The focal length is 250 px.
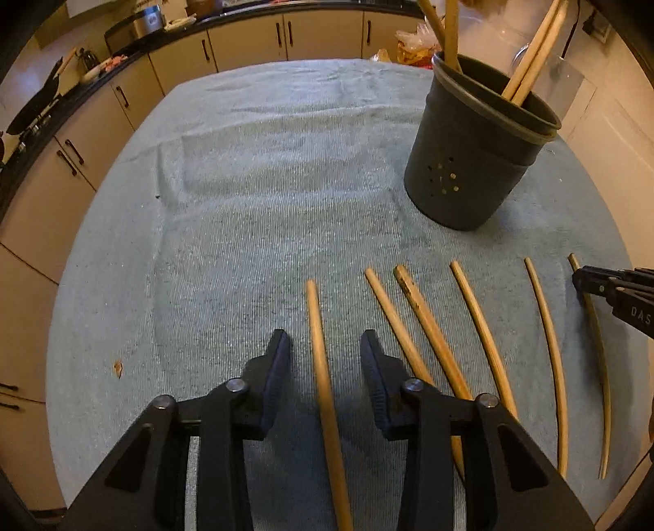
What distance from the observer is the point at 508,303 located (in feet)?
0.435

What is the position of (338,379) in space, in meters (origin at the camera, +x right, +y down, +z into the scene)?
(0.007, 0.053, 0.117)

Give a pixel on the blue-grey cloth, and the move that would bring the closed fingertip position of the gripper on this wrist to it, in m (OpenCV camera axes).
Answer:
(265, 195), offset (-0.041, -0.088, 0.034)

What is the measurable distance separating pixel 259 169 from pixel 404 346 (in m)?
0.158

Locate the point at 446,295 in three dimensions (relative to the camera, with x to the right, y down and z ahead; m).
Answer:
(0.071, 0.014, 0.135)

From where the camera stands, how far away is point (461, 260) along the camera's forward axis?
0.145 metres

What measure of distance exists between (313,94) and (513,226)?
245 mm

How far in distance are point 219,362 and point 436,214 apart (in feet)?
0.524

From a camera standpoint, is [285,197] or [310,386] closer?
[310,386]

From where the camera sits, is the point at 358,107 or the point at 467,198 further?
the point at 358,107

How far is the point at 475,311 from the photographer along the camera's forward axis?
0.422ft

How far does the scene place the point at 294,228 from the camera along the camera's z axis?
0.503ft

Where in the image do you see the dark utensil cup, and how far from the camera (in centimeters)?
(474, 151), 10.5 centimeters

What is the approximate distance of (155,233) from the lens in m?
0.154

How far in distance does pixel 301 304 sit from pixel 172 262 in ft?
0.300

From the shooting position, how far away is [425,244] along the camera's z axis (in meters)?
0.149

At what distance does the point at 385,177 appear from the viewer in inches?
6.81

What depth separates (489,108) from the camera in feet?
0.260
